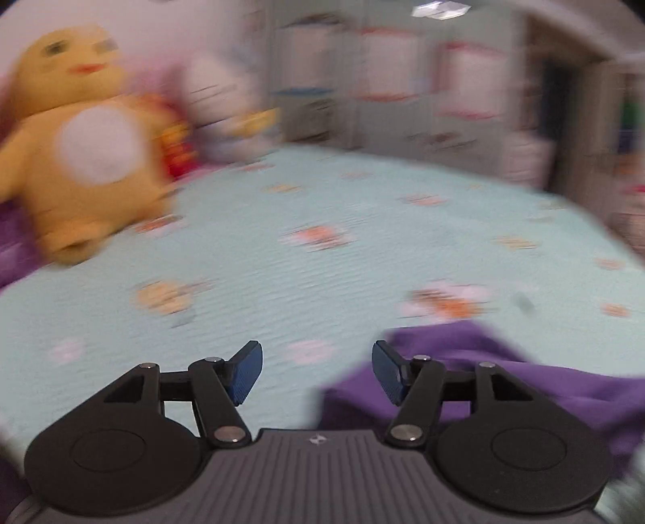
foreground pick, pixel [280, 280] vs pixel [529, 165] ... pixel [280, 280]
foreground pick, pixel [148, 96] vs pixel [320, 142] ... pixel [148, 96]
foreground pick, pixel [134, 331] vs pixel [90, 156] ... pixel [134, 331]
camera range to pixel [192, 307] ... 42 cm
